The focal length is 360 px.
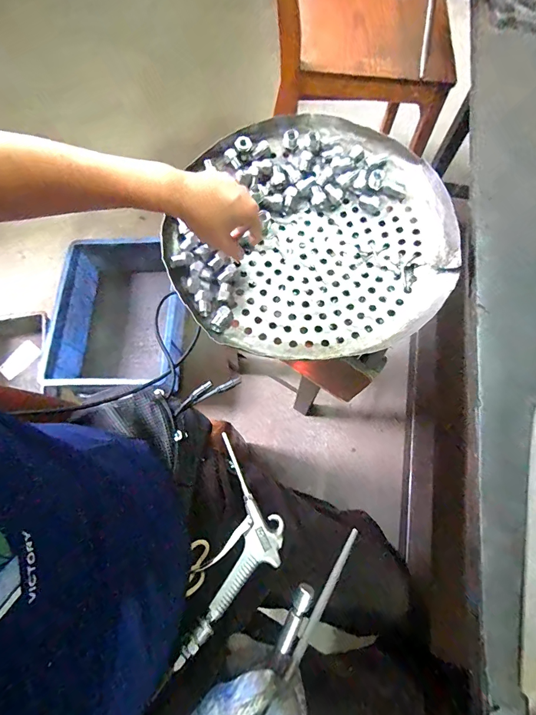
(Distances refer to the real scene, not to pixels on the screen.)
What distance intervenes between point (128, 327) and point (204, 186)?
2.624ft

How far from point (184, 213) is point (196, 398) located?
0.22 metres

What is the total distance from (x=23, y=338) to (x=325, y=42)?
1074 millimetres

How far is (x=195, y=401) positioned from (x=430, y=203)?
424mm

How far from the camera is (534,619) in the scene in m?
0.32

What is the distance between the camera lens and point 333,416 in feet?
3.18

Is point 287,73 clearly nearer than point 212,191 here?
No

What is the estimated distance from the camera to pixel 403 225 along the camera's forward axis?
0.51 m

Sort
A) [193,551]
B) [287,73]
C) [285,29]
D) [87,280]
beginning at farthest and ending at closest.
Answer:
[87,280]
[287,73]
[285,29]
[193,551]

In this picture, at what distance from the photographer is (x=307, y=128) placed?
54.8 centimetres

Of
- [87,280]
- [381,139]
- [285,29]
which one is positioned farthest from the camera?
[87,280]

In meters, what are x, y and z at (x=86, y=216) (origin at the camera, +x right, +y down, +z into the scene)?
(-0.580, -0.450, 1.152)

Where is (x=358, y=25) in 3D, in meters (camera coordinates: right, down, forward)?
(0.189, -0.694, 0.754)

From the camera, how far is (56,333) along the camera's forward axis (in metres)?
0.93

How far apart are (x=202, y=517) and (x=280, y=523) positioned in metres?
0.10

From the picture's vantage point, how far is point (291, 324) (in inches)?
18.44

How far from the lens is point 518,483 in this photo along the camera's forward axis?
1.213 feet

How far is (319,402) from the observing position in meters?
0.95

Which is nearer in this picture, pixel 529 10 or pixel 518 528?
pixel 518 528

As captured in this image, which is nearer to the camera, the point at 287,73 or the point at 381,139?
the point at 381,139

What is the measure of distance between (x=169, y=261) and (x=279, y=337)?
0.564 ft

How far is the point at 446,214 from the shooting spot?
485 millimetres

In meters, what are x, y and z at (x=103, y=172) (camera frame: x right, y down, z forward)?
(-0.137, -0.154, 0.301)
